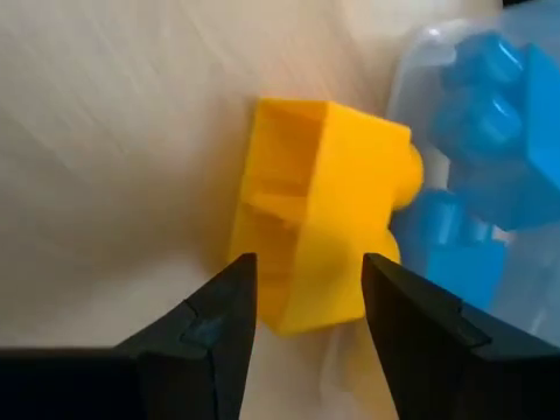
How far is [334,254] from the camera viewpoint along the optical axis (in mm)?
110

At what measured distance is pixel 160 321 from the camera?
0.07 meters

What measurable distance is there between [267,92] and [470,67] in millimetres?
73

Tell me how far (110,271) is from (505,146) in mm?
127

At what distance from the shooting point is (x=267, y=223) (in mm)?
110

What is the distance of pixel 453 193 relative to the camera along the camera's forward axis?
143 mm

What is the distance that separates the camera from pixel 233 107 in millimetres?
113

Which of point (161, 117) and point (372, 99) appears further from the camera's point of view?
point (372, 99)

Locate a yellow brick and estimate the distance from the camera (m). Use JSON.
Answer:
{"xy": [324, 222], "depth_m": 0.106}

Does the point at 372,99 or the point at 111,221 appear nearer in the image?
the point at 111,221

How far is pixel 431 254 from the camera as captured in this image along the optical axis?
0.14 meters

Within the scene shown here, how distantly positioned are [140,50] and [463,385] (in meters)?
0.10

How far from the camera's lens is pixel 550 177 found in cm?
12.4

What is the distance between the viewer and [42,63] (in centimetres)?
8.2

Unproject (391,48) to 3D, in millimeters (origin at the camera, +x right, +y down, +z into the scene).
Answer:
(44, -63, 148)

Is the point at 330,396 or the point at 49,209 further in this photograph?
the point at 330,396

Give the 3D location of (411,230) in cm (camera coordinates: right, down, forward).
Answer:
(4.8, 0.8, 14.0)

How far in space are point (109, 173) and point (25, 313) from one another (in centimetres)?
4.0
